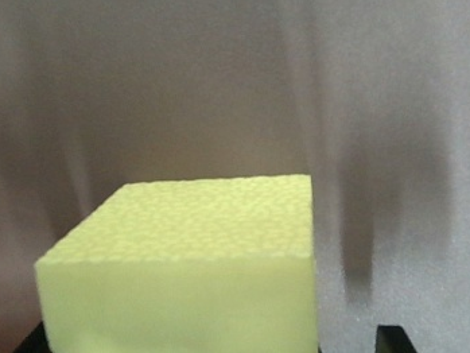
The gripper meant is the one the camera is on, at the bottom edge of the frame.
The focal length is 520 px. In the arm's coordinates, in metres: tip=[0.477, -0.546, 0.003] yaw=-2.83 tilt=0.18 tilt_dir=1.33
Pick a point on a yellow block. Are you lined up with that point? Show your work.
Yellow block: at (185, 337)
Spot straight below the gripper: (228, 331)
Error right in the picture ≈ 0.001 m
Error up in the picture ≈ 0.034 m
Picture right, in the arm's axes = (cos(yaw), sin(yaw)) = (cos(-2.83), sin(-2.83)) = (-0.952, -0.307)
Picture up, in the arm's axes = (-sin(yaw), cos(yaw)) = (0.307, -0.952)
Move = error right * picture right + error up * picture up = 0.001 * (-0.952, -0.307) + 0.034 * (0.307, -0.952) = (0.009, -0.033) m
New position = tip + move = (0.477, -0.546) + (0.009, -0.033) = (0.486, -0.579) m
Length of the move = sqrt(0.009^2 + (-0.033)^2) = 0.034 m
Lined up (within 0.02 m)? 0.034 >= 0.02, so no
